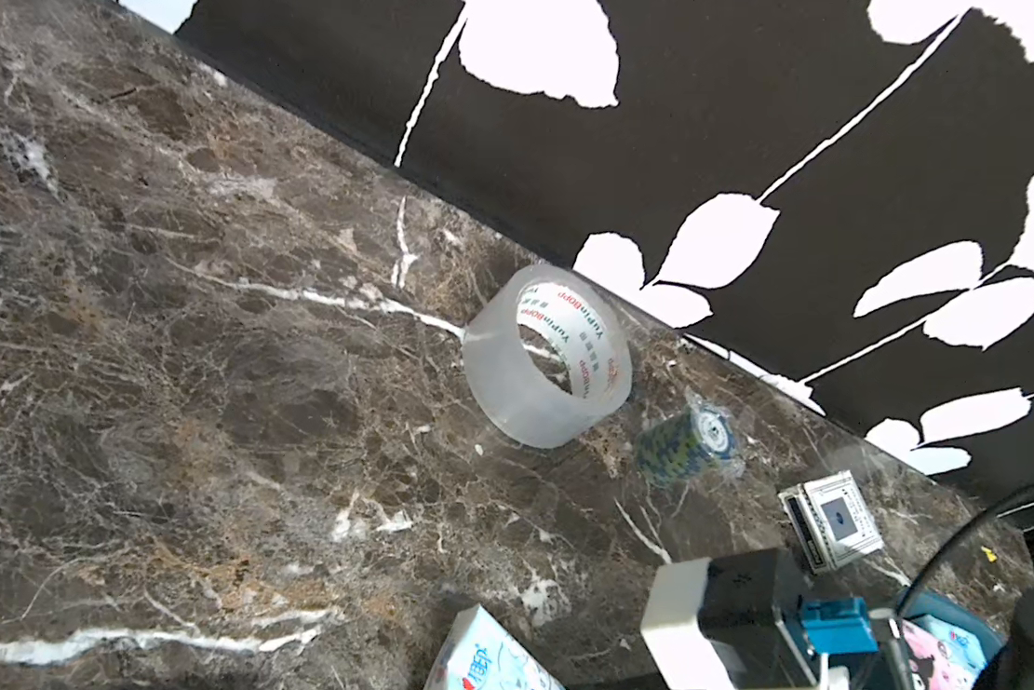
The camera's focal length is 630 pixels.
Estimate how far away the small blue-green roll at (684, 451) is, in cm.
39.9
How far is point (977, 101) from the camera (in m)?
0.39
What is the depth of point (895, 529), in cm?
59.3
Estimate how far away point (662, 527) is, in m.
0.42
